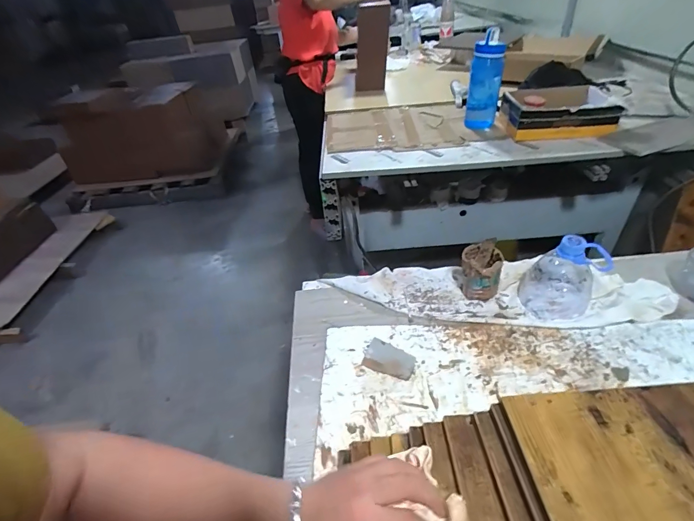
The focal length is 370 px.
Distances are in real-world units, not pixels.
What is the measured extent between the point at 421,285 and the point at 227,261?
198.4cm

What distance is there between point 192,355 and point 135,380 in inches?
10.33

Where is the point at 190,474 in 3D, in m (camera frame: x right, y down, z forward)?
(-0.134, 0.183, 0.314)

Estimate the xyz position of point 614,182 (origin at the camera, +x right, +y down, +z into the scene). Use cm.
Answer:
(110.2, -32.2, 150.6)

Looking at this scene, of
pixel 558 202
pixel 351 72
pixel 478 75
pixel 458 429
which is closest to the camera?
pixel 458 429

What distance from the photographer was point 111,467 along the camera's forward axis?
287 millimetres

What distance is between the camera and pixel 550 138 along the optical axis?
1.17m

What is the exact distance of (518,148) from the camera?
120.4cm

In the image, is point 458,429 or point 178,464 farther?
point 458,429

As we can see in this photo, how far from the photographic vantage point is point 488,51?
1165 millimetres

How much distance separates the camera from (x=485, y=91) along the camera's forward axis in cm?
130.0

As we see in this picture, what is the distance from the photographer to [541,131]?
1.17 metres

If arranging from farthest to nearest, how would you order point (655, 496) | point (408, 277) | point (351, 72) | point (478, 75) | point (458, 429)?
point (351, 72), point (478, 75), point (408, 277), point (458, 429), point (655, 496)

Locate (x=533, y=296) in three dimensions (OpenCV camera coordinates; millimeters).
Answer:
(316, 62, 620)

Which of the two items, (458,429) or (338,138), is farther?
(338,138)

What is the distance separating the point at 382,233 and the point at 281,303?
650 millimetres

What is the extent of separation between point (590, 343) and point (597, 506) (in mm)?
317

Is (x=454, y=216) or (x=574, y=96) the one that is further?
(x=454, y=216)

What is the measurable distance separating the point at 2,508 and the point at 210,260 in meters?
2.30

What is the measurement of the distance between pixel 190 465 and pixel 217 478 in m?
0.03

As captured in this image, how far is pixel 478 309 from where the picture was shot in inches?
23.81

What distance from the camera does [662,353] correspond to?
0.52 metres

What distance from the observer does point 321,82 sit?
1966mm
